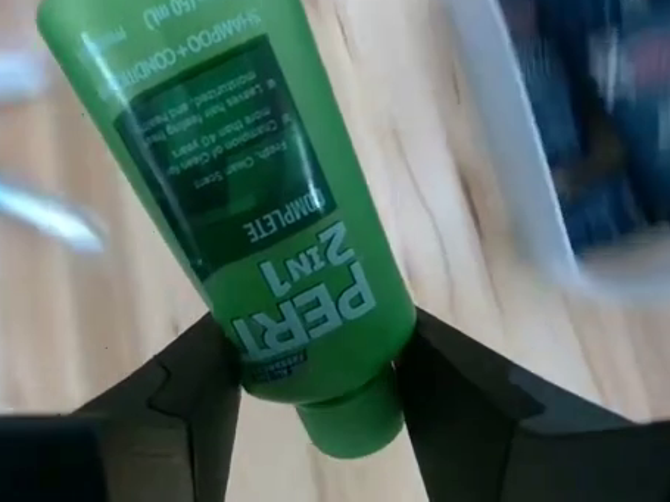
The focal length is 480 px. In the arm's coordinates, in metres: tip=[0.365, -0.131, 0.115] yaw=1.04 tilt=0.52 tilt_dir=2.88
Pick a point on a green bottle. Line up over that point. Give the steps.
Green bottle: pixel (181, 46)
Where the gripper would land: (319, 321)
Error right in the image ~ -0.016 m
Error up in the image ~ 0.041 m
Image right, in the arm's axes = (cos(yaw), sin(yaw)) = (cos(1.04), sin(1.04)) = (0.506, 0.862)
Image up, in the arm's axes = (-sin(yaw), cos(yaw)) = (-0.862, 0.506)
Move = error right * image right + error up * image up = -0.016 * (0.506, 0.862) + 0.041 * (-0.862, 0.506) = (-0.043, 0.007) m
Goal = tip + move = (0.365, -0.131) + (-0.043, 0.007) = (0.322, -0.124) m
Length of the move = sqrt((-0.043)**2 + 0.007**2) = 0.044 m
Lined up before the move (within 0.02 m)? 0.044 >= 0.02, so no
